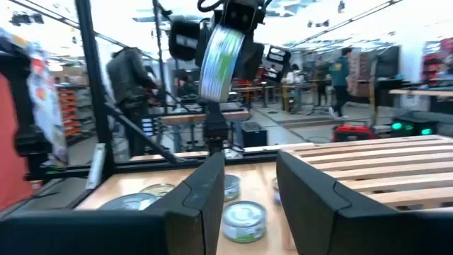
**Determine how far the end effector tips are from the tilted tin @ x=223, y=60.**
Close to 207 millimetres.

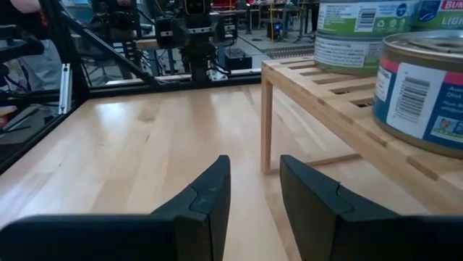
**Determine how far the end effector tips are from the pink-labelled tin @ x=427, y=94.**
Close to 89 millimetres.

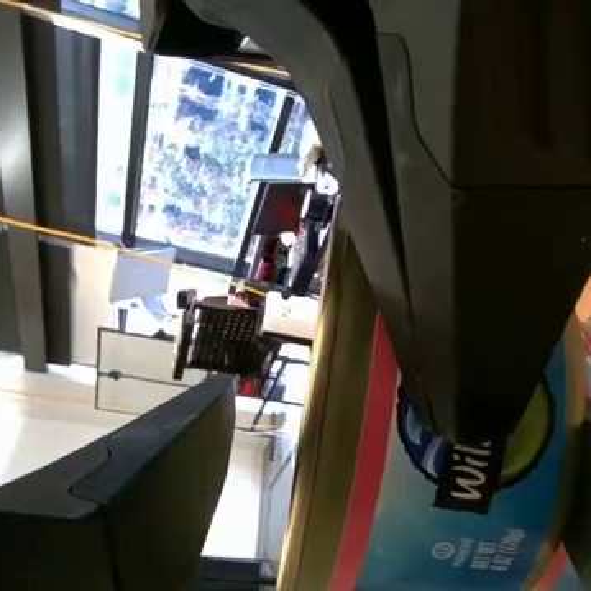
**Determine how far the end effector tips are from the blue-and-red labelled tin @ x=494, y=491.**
Close to 30 millimetres.

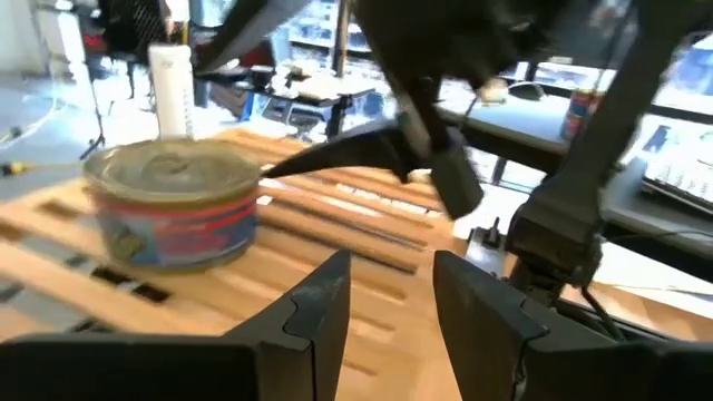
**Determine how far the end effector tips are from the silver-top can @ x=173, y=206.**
Close to 111 millimetres.

